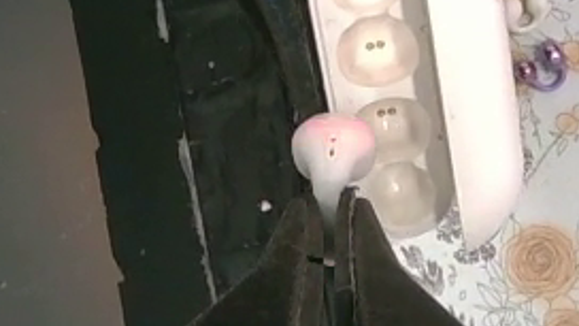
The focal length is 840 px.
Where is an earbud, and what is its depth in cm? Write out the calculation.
Pixel: (333, 143)
Opposite edges: (307, 177), (375, 142)
Apparent size = √((375 - 307)² + (177 - 142)²) = 76 px
Physical size ≈ 1.4 cm
Distance from the camera = focal length · physical size / apparent size = 840 · 1.4 / 76 = 15.5 cm
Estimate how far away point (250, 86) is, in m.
0.496
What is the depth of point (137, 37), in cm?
50.7
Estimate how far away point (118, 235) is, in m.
0.493
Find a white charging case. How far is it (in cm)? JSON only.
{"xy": [414, 43], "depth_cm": 17.1}
